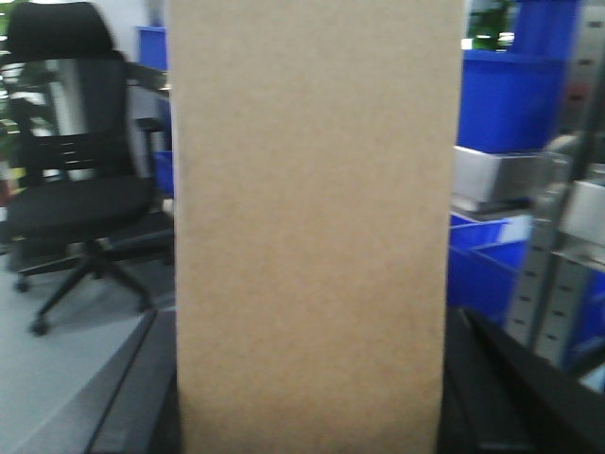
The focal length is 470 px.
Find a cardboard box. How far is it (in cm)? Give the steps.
Location: (312, 218)
Edges: (176, 227), (448, 227)
Apparent span = 448 − 176 = 272 px
Actual span ≈ 4.5 cm
Depth = focal length × actual span ÷ apparent span = 470 × 4.5 ÷ 272 = 7.8 cm
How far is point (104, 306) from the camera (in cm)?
186.5
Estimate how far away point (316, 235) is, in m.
0.077
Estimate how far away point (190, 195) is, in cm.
7.6
